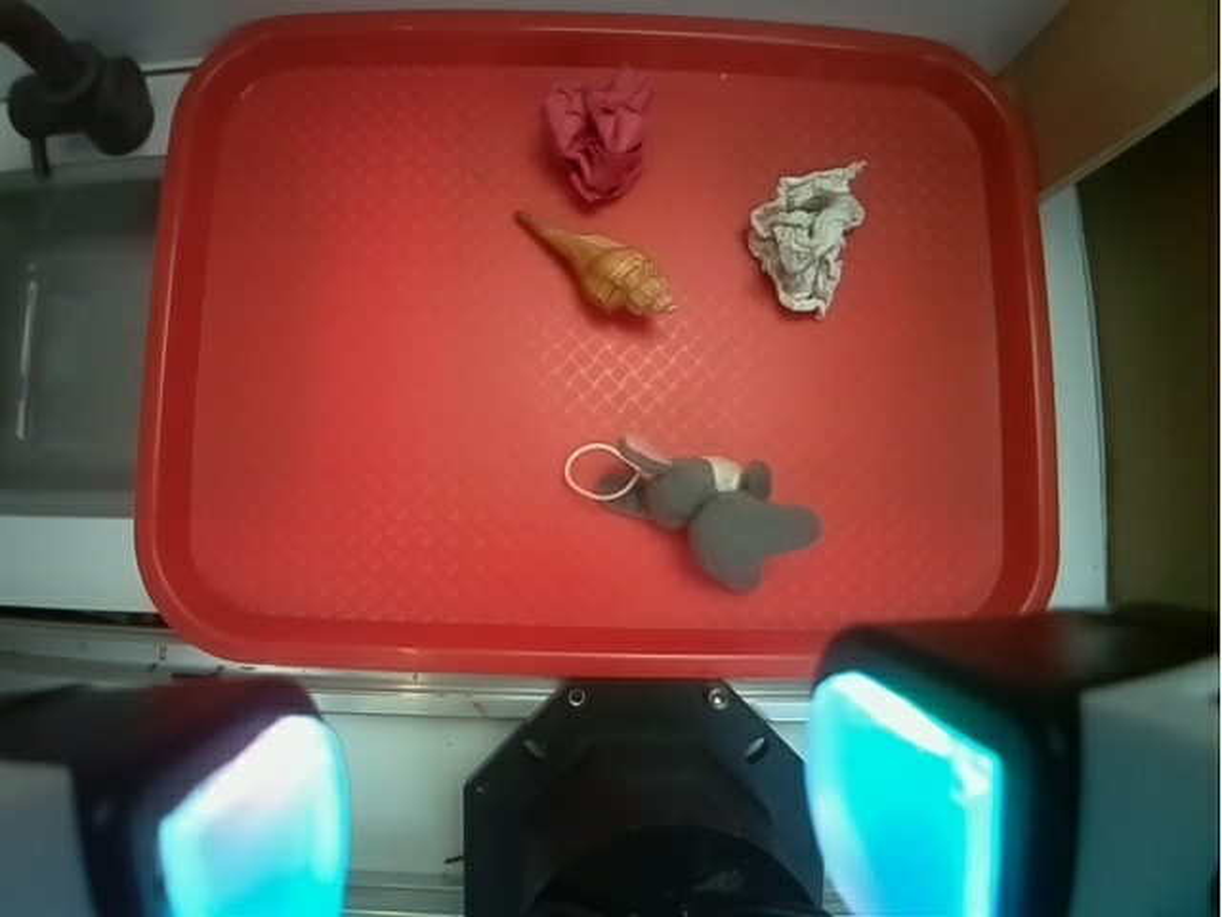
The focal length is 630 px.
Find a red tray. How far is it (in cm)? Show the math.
Location: (172, 535)
Edges: (147, 334), (1049, 358)
Apparent size = √((1049 − 147)² + (358 − 334)²) = 902 px
Physical size ≈ 40.2 cm
Depth = focal length × physical size ÷ apparent size = 630 × 40.2 ÷ 902 = 28.1 cm
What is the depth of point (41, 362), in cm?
27.7
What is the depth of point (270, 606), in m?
0.27
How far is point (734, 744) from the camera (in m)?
0.26
